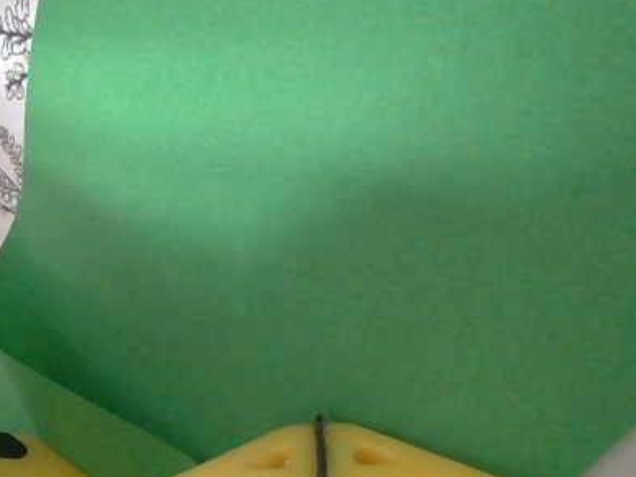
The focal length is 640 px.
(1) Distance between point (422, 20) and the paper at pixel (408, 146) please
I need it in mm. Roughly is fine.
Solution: 14
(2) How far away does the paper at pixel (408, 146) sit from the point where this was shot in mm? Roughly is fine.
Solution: 75
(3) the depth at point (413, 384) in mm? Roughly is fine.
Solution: 83
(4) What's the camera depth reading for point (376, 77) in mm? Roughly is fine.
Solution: 75
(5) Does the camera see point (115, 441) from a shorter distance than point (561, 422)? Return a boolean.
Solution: false
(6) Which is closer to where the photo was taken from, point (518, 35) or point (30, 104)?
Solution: point (518, 35)
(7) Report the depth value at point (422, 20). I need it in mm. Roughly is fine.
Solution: 71
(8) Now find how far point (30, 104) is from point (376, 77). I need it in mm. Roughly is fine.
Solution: 67
